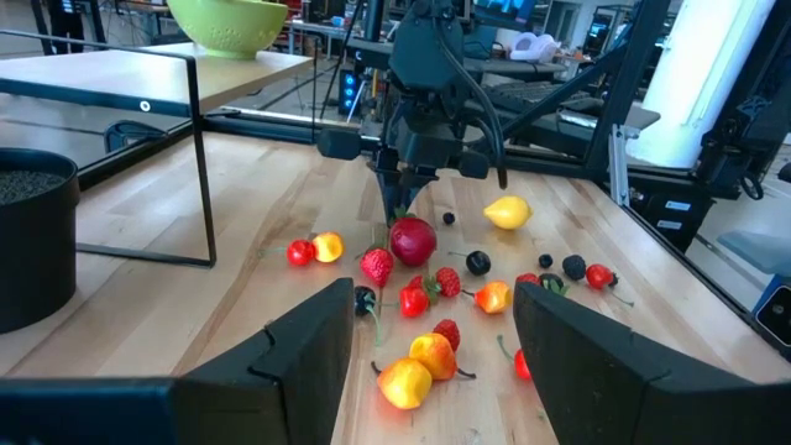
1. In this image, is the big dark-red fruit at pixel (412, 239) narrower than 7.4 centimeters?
Yes
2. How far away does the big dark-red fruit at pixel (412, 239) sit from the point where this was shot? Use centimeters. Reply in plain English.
From the viewpoint of this photo, the big dark-red fruit at pixel (412, 239) is 41.6 centimeters away.
